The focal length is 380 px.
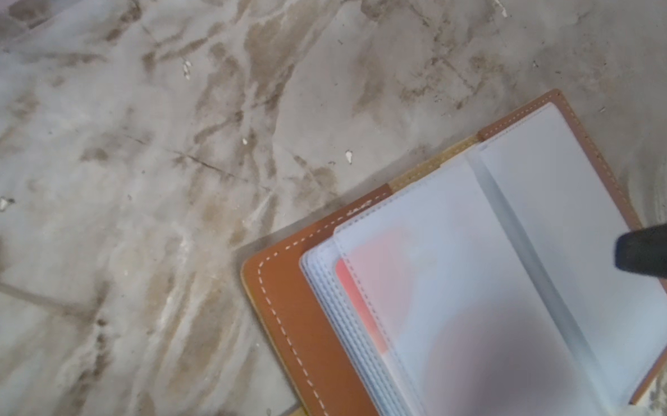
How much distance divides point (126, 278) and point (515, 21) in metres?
0.191

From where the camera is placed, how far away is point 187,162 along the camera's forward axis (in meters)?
0.108

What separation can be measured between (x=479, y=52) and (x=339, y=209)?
0.100 metres

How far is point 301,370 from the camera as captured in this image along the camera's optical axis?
0.100 m

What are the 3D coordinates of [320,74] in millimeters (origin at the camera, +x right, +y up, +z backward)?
(-6, 43, -140)

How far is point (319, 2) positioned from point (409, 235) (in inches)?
3.43

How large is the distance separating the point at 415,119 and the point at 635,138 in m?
0.118

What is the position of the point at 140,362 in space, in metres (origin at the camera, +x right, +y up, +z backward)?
(-0.049, -0.037, -0.086)

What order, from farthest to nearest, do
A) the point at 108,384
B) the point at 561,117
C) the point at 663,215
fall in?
the point at 663,215
the point at 561,117
the point at 108,384

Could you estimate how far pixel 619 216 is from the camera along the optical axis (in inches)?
6.85

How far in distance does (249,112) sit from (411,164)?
2.37 inches

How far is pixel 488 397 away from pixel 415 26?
0.422 ft

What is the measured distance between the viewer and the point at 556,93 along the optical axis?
0.184m

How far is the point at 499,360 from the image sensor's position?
0.123m

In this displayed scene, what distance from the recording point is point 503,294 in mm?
131

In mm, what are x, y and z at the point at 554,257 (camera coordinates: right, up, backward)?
(73, -17, -149)

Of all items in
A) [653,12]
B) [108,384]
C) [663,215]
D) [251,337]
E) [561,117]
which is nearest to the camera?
[108,384]

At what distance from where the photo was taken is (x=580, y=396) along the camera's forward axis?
0.132 meters

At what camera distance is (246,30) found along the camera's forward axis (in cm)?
13.2

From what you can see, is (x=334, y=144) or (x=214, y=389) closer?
(x=214, y=389)

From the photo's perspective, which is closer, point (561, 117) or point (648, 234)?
point (648, 234)

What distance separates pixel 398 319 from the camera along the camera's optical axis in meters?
0.112

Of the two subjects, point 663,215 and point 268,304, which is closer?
point 268,304
